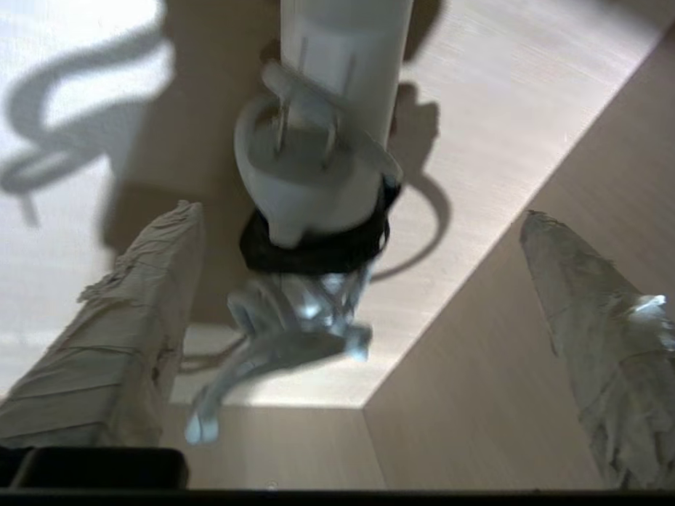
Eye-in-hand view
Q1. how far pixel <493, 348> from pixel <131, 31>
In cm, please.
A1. roughly 20.1 cm

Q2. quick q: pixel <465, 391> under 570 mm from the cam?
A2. yes

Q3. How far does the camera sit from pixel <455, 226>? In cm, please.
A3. roughly 23.1 cm

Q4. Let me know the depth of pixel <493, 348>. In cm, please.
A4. roughly 23.0 cm

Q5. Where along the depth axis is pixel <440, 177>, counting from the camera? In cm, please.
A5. roughly 21.0 cm

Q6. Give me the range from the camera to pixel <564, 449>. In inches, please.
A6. roughly 7.5 in

